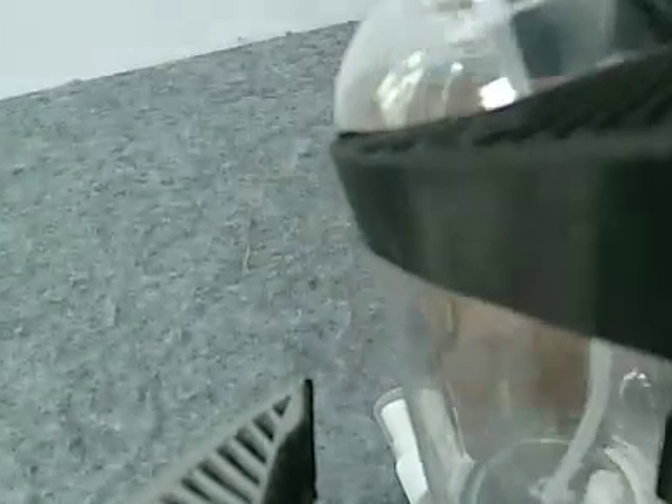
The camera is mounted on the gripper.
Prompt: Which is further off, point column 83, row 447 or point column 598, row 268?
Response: The more distant is point column 83, row 447.

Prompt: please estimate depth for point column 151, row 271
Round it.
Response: It's 13 inches away.

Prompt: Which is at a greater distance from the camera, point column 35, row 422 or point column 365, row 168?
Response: Point column 35, row 422 sits farther back.

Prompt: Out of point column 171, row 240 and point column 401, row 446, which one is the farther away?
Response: It's point column 171, row 240.

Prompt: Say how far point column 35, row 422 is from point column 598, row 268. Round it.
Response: Approximately 10 inches.

